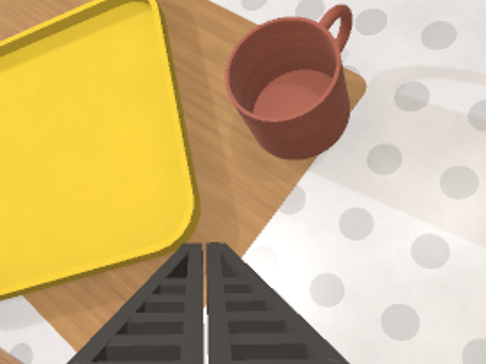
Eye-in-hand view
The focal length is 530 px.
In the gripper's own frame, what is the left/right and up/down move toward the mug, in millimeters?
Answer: 82 mm right; 21 mm up
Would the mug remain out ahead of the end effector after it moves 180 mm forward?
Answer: Yep
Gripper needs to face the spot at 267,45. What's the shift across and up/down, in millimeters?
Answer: 55 mm right; 53 mm up
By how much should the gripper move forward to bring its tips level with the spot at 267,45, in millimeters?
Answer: Approx. 342 mm
